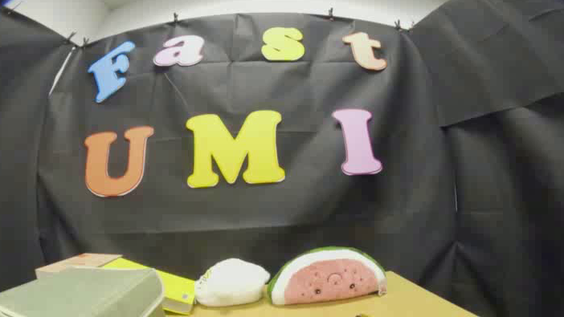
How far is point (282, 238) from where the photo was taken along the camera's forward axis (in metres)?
0.845

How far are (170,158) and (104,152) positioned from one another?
0.979 feet

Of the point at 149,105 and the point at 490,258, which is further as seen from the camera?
the point at 149,105

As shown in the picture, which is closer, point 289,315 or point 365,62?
point 289,315

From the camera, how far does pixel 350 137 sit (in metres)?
0.956

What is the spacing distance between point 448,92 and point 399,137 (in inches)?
13.59

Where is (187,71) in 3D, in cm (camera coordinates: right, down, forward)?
(-38.9, -44.4, 98.5)

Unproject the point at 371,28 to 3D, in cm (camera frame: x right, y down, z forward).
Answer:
(43.9, -82.0, 113.2)

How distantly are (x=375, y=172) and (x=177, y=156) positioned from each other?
28.75 inches

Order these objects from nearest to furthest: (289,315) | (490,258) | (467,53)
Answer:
(289,315) → (490,258) → (467,53)

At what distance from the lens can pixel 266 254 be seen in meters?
0.823

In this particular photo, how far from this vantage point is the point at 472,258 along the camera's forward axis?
0.727 meters

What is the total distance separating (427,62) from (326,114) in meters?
0.627

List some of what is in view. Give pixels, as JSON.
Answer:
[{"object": "closed box", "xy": [79, 312]}]

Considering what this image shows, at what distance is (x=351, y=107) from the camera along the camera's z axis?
0.998 meters

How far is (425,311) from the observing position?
360 millimetres

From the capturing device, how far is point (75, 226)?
0.736 metres

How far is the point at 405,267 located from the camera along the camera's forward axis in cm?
83.0
